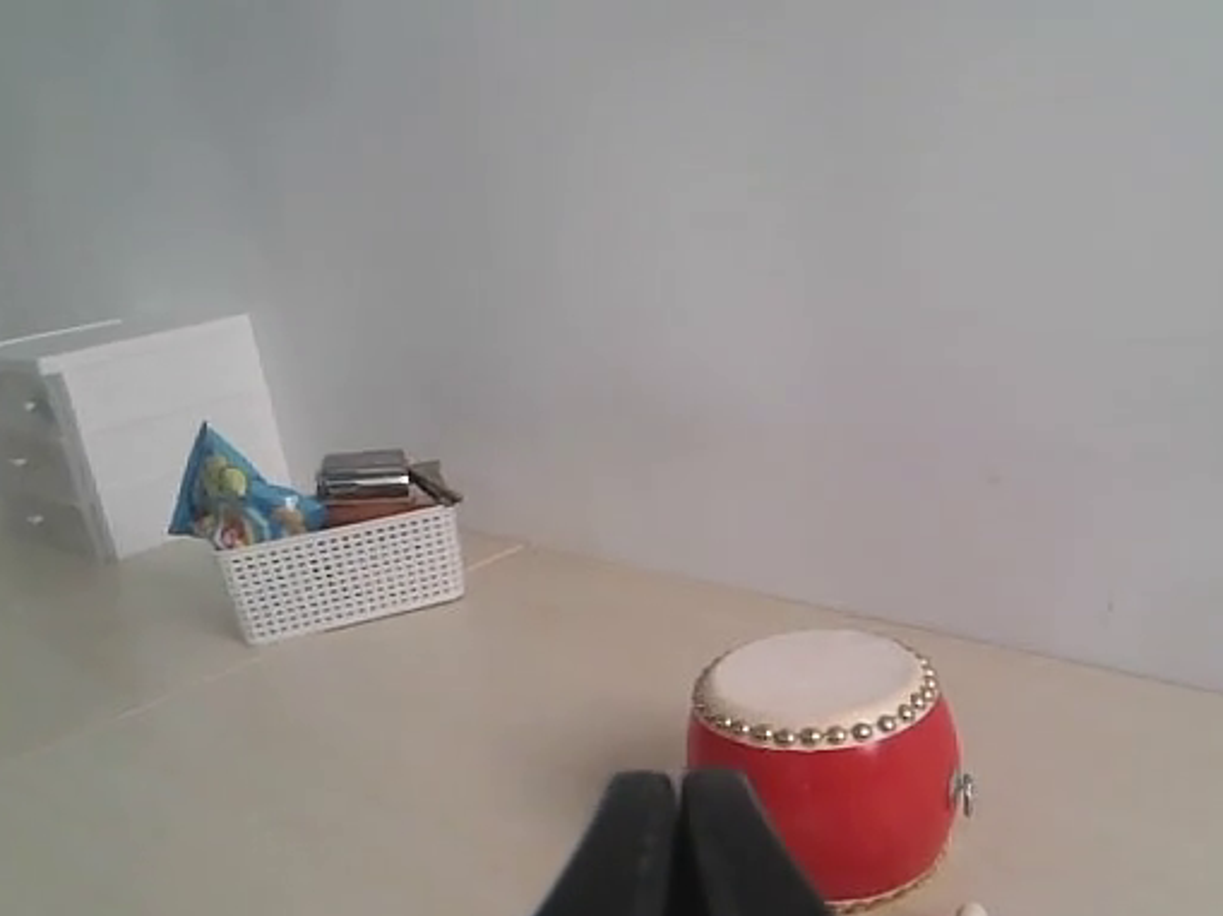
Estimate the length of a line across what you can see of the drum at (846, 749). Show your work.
Real size ≈ 14.4 cm
Edge pixels: (742, 647), (946, 848)
Size in pixels = sqrt((946 - 742)^2 + (848 - 647)^2) = 286 px
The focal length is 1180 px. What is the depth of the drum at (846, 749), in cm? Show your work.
Depth = focal length * real size / size in pixels = 1180 * 14.4 / 286 = 59.4 cm
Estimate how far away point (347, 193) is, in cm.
122.7
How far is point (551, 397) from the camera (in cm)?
111.3
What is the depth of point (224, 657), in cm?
103.9
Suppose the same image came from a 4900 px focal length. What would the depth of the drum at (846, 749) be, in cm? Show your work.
Depth = focal length * real size / size in pixels = 4900 * 14.4 / 286 = 246.7 cm
